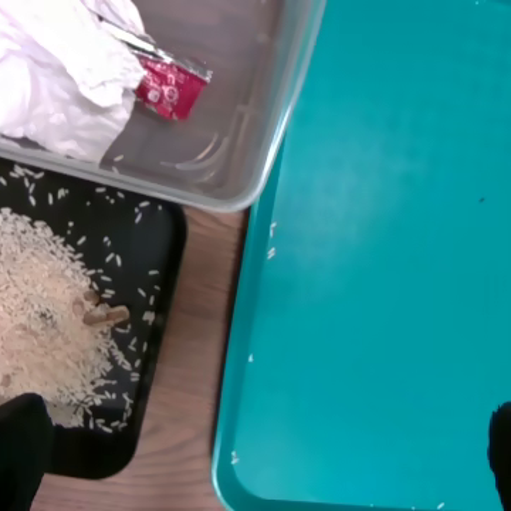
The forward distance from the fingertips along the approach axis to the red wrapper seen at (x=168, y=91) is 209 millimetres.
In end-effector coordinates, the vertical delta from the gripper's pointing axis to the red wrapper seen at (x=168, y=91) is 41 millimetres up.
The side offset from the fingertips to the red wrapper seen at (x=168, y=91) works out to 60 millimetres to the left.
